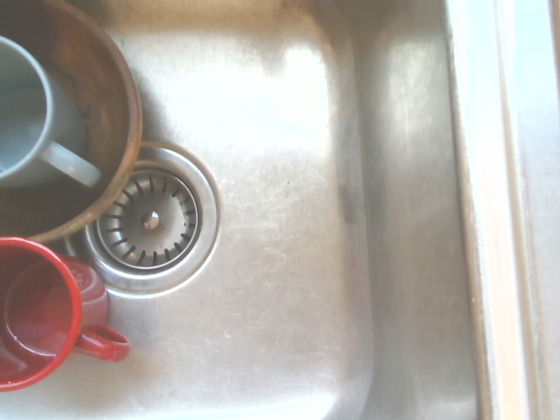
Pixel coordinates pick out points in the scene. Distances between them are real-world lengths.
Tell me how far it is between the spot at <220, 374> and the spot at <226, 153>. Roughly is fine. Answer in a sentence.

The estimated distance from the spot at <226, 153> to the spot at <220, 374> is 83 millimeters.

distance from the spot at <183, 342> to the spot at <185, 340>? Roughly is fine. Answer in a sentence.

A straight line from the spot at <183, 342> to the spot at <185, 340> would be 1 millimeter long.

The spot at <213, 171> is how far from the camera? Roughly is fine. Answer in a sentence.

Along the camera's viewing axis, the spot at <213, 171> is 203 millimeters out.

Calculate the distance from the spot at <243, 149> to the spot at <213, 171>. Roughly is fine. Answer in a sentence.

The vector from the spot at <243, 149> to the spot at <213, 171> has a length of 14 millimeters.

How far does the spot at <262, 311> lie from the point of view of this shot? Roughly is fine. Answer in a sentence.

The range from the camera to the spot at <262, 311> is 199 millimeters.

